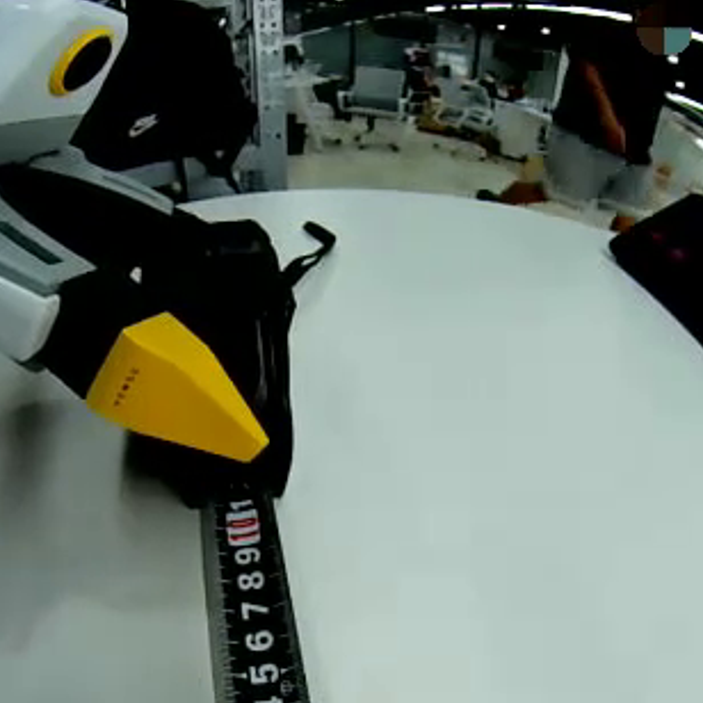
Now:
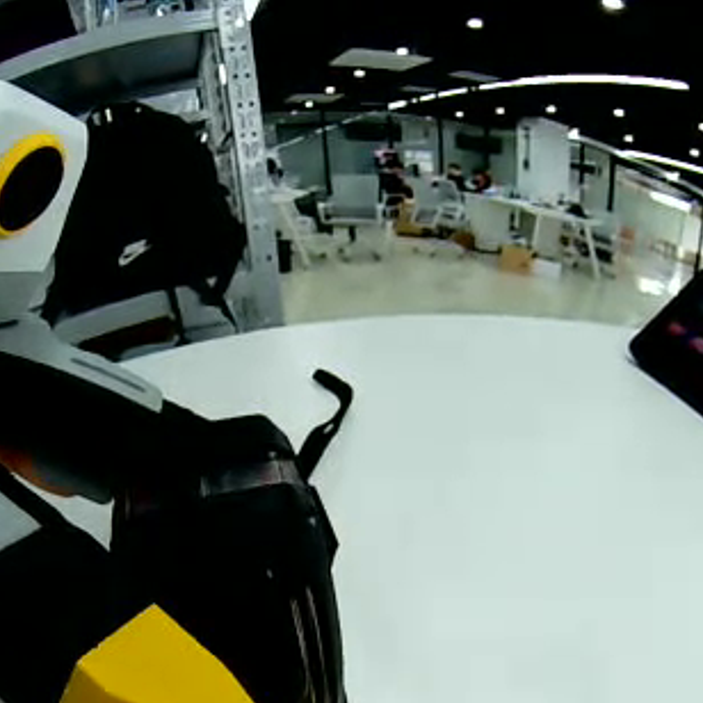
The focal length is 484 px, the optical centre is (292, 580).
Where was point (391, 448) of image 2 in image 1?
[365, 285]
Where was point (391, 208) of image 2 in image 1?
[415, 104]
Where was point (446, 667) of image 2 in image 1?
[387, 432]
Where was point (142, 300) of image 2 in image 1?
[149, 169]
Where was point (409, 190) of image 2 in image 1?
[437, 90]
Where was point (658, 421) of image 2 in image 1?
[623, 306]
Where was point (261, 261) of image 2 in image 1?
[270, 138]
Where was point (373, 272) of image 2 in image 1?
[388, 162]
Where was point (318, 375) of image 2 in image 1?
[307, 226]
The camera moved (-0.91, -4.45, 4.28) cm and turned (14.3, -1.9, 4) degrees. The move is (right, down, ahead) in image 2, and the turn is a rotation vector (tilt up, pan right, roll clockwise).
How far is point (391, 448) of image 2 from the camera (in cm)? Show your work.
Same point in image 1: (365, 285)
Lens distortion: too large to triangulate
Depth ≈ 24.1 cm
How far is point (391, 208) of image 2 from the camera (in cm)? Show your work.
Same point in image 1: (415, 104)
Lens distortion: too large to triangulate
Depth ≈ 330.9 cm
